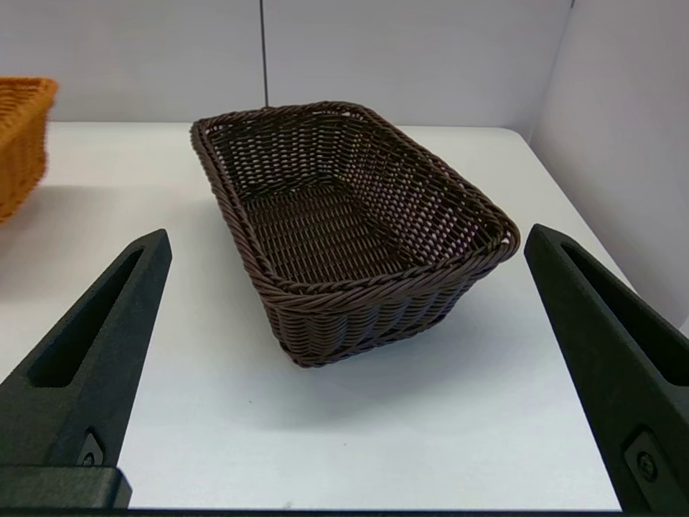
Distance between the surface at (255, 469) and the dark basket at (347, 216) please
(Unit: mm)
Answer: 285 mm
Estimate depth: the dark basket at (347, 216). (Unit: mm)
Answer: 497 mm
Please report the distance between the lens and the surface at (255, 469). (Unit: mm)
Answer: 279 mm
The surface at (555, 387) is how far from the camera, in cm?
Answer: 34.3 cm
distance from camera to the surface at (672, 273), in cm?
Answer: 44.8 cm
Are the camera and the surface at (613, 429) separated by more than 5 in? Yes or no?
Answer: No
